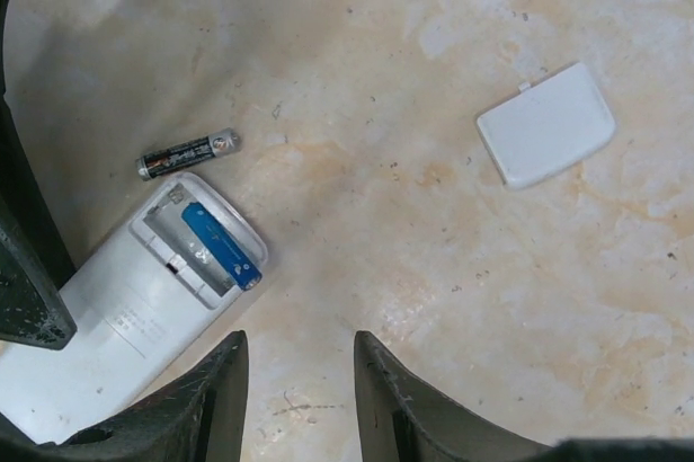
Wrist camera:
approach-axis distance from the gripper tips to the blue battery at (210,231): 6 centimetres
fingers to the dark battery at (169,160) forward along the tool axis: 8 centimetres
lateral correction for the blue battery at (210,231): Left
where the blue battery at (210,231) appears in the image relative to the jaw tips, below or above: Above
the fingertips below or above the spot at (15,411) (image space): Above
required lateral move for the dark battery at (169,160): Left
